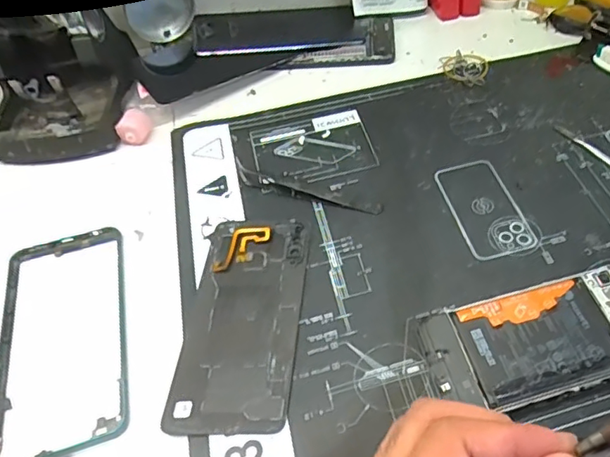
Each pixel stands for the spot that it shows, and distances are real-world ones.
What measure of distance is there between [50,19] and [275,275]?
275mm

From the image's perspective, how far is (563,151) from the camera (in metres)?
0.401

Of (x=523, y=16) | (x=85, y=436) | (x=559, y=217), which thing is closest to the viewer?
(x=85, y=436)

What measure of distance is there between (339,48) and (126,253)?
0.891ft

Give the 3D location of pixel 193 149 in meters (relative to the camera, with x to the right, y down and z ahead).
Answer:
(-0.089, -0.065, 0.466)

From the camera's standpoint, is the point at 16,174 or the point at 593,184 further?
the point at 16,174

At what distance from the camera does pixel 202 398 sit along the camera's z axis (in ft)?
1.046

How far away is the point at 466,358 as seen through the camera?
29.8cm

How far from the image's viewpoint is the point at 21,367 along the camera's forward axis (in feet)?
1.180

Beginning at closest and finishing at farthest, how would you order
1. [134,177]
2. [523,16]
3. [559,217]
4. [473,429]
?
[473,429]
[559,217]
[134,177]
[523,16]

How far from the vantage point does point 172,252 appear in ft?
1.312

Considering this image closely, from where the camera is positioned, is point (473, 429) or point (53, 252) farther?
point (53, 252)

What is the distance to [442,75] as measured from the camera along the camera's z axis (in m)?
0.486

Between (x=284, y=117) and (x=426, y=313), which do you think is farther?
(x=284, y=117)

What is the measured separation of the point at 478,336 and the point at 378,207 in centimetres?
12.6

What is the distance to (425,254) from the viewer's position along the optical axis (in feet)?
1.182

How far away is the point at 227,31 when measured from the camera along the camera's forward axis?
0.547 m

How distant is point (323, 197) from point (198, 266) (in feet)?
0.328

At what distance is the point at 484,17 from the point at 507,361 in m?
0.395

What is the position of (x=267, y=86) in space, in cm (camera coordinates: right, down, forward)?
(-3.2, -13.1, 51.5)

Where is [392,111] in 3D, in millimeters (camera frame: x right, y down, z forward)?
(77, -101, 463)

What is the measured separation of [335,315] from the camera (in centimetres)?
34.2

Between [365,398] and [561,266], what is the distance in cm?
15.6
